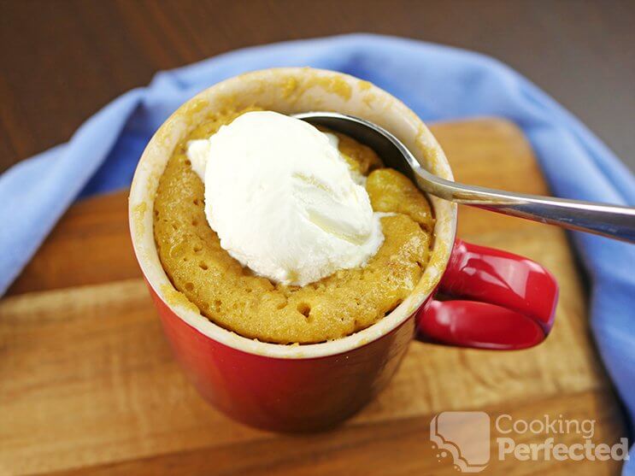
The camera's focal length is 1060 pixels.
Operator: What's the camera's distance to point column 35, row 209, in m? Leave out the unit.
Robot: 0.340
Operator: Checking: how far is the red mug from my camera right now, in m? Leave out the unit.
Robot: 0.270
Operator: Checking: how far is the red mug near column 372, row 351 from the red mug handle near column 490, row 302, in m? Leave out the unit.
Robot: 0.038
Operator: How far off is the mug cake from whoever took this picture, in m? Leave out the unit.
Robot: 0.269
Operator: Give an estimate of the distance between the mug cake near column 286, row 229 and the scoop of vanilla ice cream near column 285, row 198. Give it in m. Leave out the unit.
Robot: 0.008
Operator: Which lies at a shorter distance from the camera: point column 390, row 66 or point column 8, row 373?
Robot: point column 8, row 373
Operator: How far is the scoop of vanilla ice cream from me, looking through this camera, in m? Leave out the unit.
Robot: 0.268
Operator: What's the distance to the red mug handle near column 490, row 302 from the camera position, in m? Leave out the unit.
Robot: 0.285
